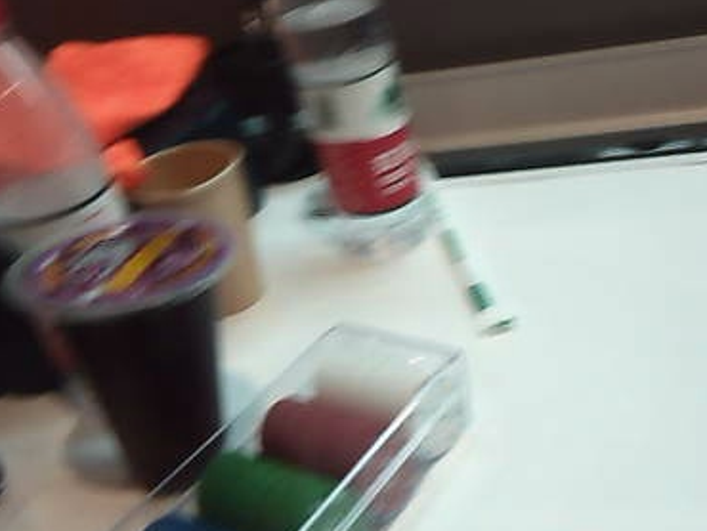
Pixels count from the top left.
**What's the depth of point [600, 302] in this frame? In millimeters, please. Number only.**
485

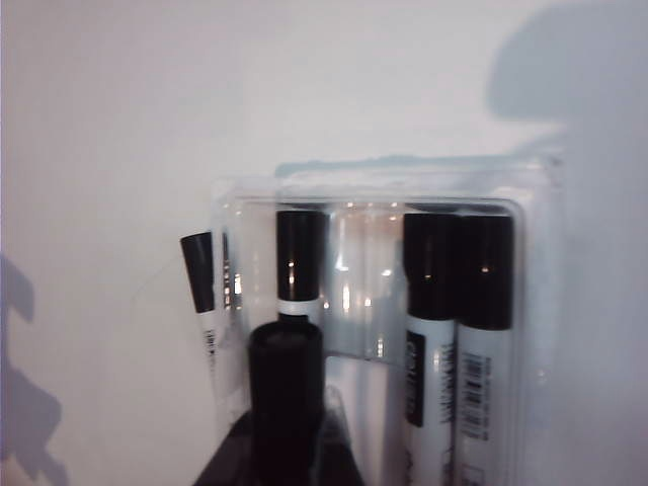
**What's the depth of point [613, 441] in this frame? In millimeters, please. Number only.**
130

